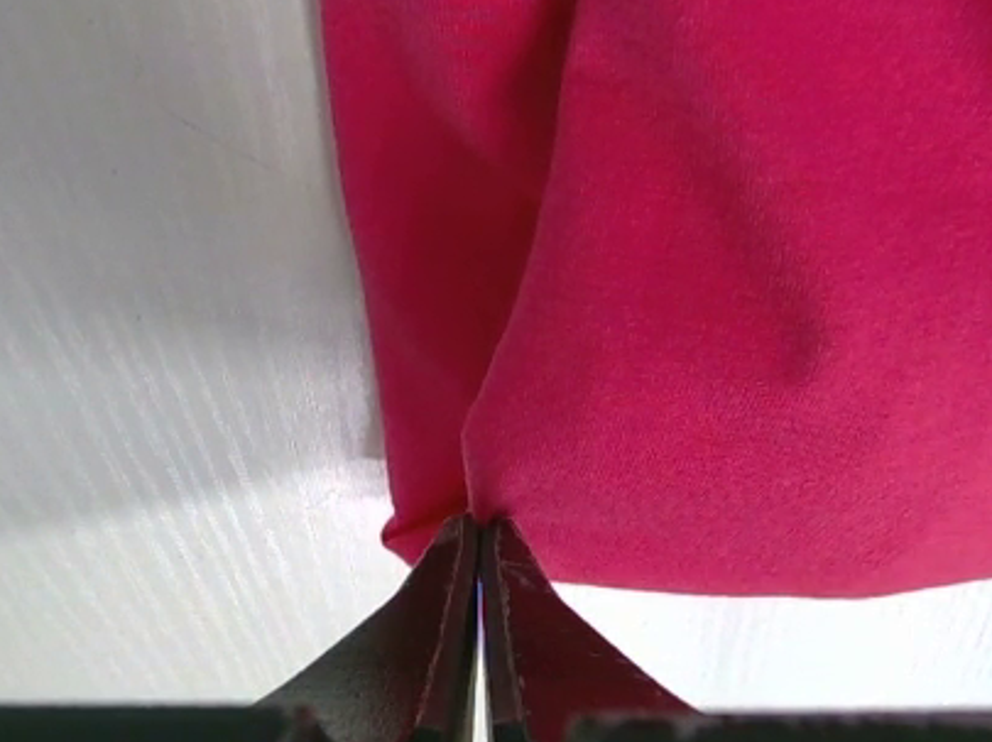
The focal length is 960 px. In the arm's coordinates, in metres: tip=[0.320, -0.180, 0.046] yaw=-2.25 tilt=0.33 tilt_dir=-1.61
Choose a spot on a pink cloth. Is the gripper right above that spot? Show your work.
Pink cloth: pixel (807, 172)
Going straight down, the gripper lands at: (469, 504)
Gap right in the image ≈ 0.036 m
Gap up in the image ≈ 0.062 m
Image right, in the arm's axes = (cos(yaw), sin(yaw)) = (cos(-2.25), sin(-2.25)) = (-0.628, -0.778)
Image up, in the arm's axes = (-sin(yaw), cos(yaw)) = (0.778, -0.628)
Move = gap right × image right + gap up × image up = 0.036 × (-0.628, -0.778) + 0.062 × (0.778, -0.628) = (0.026, -0.067) m
Goal = tip + move = (0.320, -0.180) + (0.026, -0.067) = (0.346, -0.247) m
Distance to move = √(0.026² + (-0.067)²) = 0.072 m
Lined up (within 0.02 m)? 0.072 ≥ 0.02, so no
